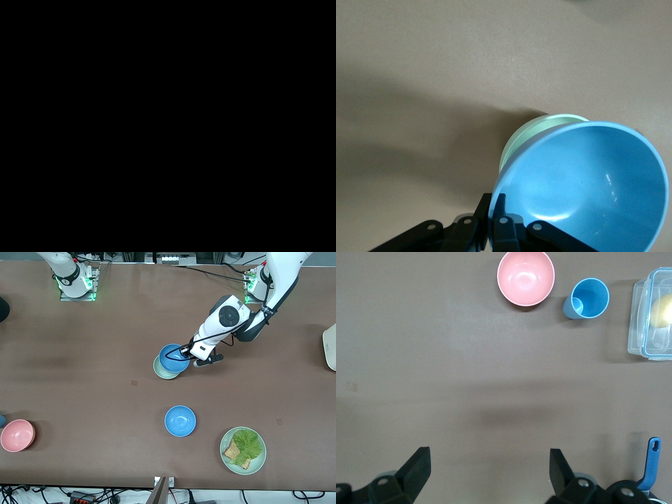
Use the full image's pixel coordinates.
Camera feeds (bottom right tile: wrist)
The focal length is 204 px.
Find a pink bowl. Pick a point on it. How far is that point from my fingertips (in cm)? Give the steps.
Where the fingertips would meet: at (491, 452), depth ≈ 16.4 cm
Pink bowl: at (526, 276), depth ≈ 51.0 cm
Ahead = object depth - fingertip depth = 51.0 - 16.4 = 34.6 cm
Right of the fingertips ≈ 6.4 cm
Down from the fingertips ≈ -31.7 cm
Straight-line distance = sqrt(ahead^2 + right^2 + down^2) = sqrt(34.6^2 + 6.4^2 + (-31.7)^2) = 47.4 cm
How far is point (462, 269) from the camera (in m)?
0.517
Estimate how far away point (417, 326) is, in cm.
53.5
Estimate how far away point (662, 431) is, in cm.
59.3
